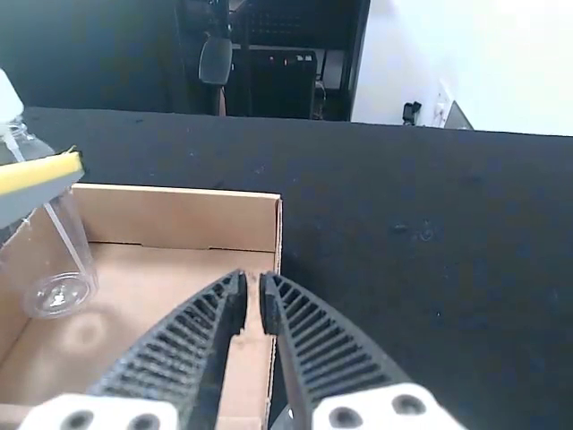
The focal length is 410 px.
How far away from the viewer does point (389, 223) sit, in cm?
32.1 cm
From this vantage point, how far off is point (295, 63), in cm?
154.0 cm
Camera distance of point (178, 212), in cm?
27.2 cm
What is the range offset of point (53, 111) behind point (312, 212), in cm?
12.5 cm
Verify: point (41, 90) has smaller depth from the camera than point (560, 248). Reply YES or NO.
NO
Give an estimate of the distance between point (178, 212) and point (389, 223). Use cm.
16.3 cm
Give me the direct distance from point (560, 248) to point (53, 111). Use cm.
50.5 cm
